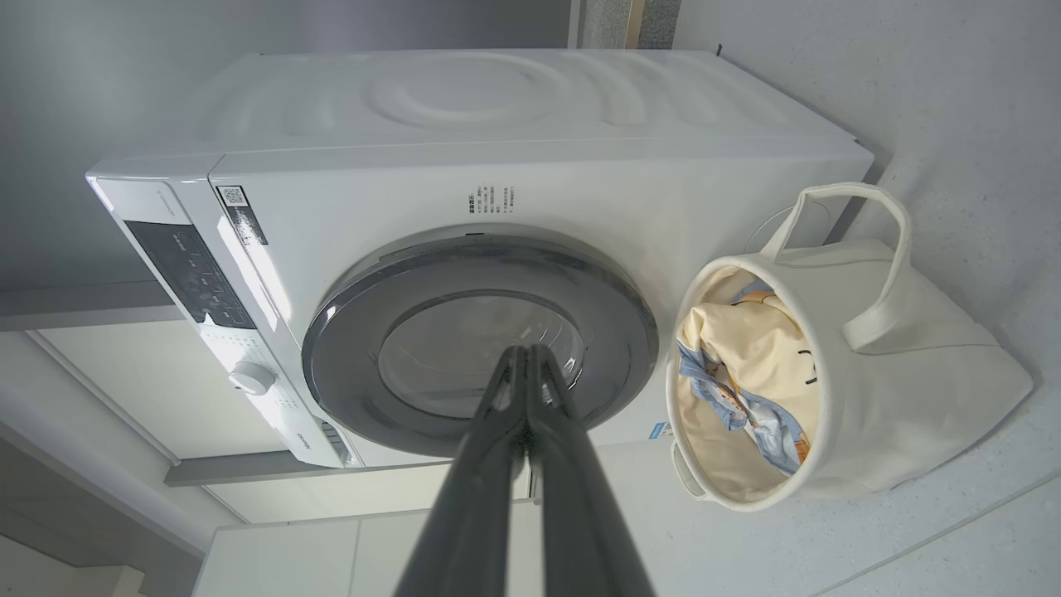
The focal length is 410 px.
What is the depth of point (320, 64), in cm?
67.3
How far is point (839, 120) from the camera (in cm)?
52.9
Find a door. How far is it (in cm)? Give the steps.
Pixel: (348, 332)
Opposite edges: (303, 374), (646, 302)
Size in the image = √((646 − 303)² + (374 − 302)²) = 350 px
True size ≈ 44.8 cm
Distance from the camera = focal length × true size ÷ size in the image = 410 × 44.8 ÷ 350 = 52.5 cm
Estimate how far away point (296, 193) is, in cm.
41.3
